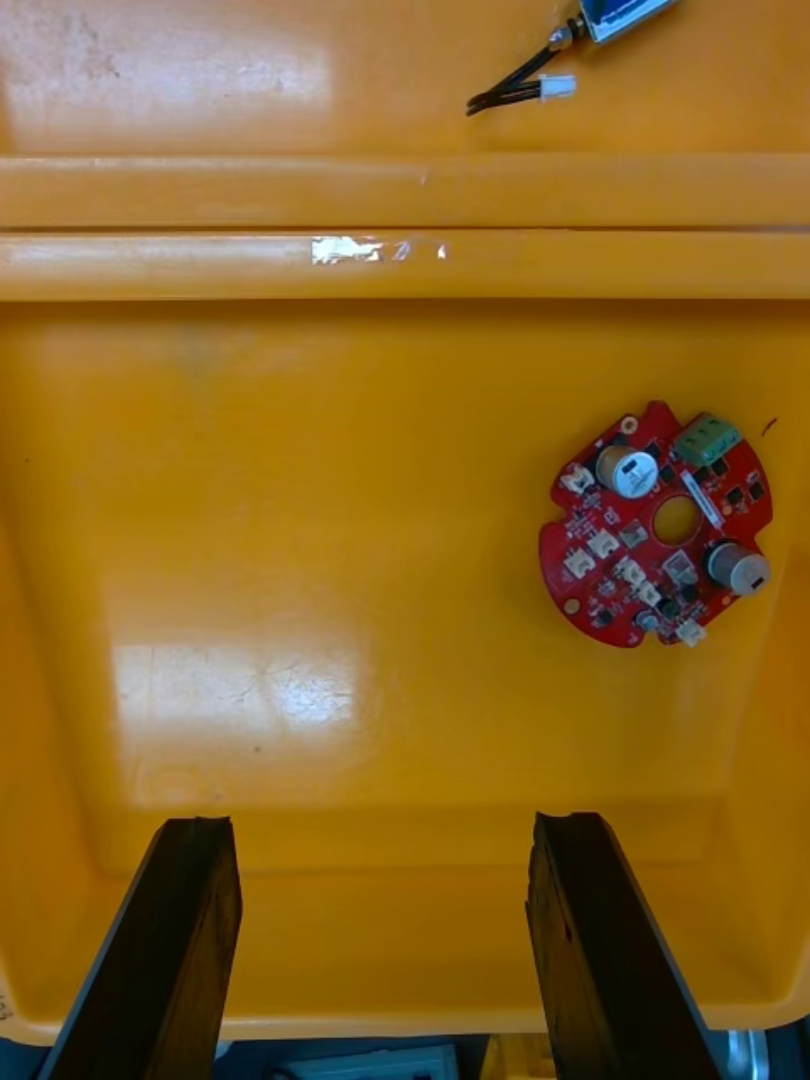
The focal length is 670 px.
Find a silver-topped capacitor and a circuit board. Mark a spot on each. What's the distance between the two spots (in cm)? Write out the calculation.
Silver-topped capacitor: at (743, 571), depth: about 23.7 cm
Circuit board: at (608, 567), depth: about 24.4 cm
Gap across the image: about 4.7 cm
Depth gap = 24.4 - 23.7 = 0.7 cm
Distance = sqrt(gap across the image^2 + depth gap^2) = sqrt(4.7^2 + 0.7^2) = 4.8 cm
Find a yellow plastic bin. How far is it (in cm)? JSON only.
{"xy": [287, 402], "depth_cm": 23.1}
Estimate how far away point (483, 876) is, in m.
0.32
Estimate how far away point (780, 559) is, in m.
0.26
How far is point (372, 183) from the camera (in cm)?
14.8
